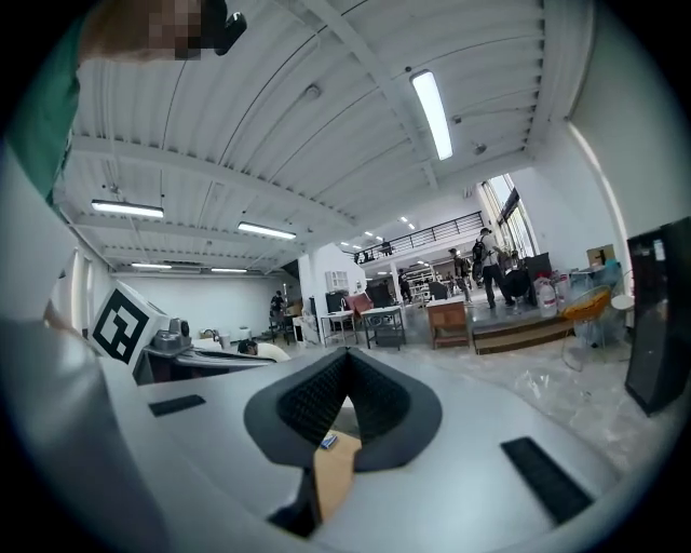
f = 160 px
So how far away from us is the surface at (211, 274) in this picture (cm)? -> Roughly 481.0 cm.
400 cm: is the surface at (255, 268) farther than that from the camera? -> yes
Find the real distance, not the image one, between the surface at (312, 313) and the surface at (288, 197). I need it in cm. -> Estimated: 356.1 cm.
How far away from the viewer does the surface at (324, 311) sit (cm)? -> Looks like 452.8 cm.
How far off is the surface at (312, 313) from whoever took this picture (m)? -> Roughly 4.895 m from the viewpoint.
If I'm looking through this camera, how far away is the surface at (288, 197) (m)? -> The depth is 2.471 m.
